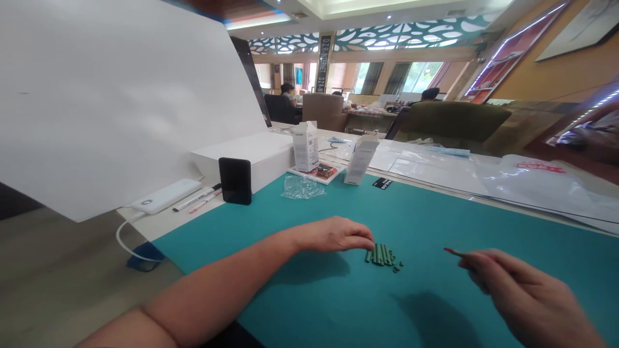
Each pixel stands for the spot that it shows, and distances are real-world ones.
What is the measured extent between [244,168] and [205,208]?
187mm

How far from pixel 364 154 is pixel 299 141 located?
21.5cm

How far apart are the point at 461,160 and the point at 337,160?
721 mm

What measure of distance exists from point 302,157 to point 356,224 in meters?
0.366

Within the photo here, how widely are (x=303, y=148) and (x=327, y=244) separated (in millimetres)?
390

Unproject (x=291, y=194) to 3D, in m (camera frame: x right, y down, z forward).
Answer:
(-0.051, 0.078, 0.456)

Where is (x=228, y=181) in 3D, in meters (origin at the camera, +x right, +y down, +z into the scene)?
(-0.209, 0.025, 0.399)

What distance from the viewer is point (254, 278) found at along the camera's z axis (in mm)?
207

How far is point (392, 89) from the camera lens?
5693 mm

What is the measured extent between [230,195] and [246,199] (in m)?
0.045

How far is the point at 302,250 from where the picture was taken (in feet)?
0.687

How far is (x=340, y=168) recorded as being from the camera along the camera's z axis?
0.641m

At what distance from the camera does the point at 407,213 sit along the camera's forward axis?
43.4 centimetres

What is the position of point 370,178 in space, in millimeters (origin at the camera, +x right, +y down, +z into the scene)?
(241, 18, 592)

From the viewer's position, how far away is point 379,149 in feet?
2.965

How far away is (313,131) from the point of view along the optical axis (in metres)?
0.519

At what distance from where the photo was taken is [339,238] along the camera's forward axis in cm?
21.5

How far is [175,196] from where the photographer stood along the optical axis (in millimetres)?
427
